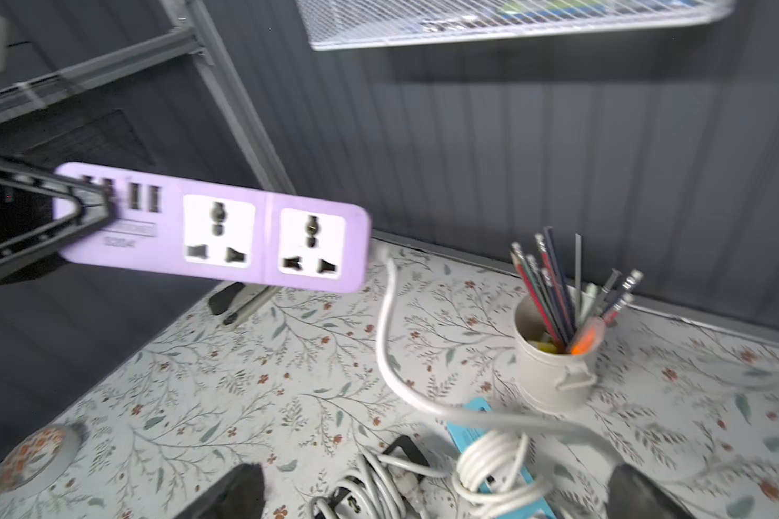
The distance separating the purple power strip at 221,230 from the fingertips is 17 centimetres.
